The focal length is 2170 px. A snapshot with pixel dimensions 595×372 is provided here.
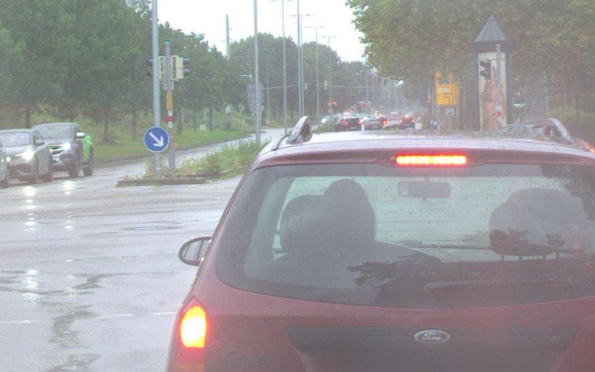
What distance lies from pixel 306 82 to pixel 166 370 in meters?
0.90

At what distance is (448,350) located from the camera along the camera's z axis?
240 inches

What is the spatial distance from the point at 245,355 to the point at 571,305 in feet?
3.04

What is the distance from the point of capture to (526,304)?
6096 millimetres

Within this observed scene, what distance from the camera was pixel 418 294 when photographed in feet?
20.2

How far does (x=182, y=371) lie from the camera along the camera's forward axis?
20.2 feet

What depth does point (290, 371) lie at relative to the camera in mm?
6149

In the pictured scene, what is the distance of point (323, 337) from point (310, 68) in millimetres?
758

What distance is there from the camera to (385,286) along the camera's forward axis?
6133 mm

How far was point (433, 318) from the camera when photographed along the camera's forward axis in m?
6.11

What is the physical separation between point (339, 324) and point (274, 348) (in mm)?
192

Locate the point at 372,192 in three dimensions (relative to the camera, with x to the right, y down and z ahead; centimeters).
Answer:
(21, 2, 615)

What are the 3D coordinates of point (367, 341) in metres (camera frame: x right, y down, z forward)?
(0.20, 0.43, 6.10)

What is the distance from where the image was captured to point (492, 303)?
238 inches

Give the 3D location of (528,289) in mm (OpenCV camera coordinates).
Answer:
(657, 291, 6153)

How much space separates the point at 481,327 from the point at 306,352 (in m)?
0.50

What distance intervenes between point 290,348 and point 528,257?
0.72 meters

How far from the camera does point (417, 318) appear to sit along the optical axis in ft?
20.1
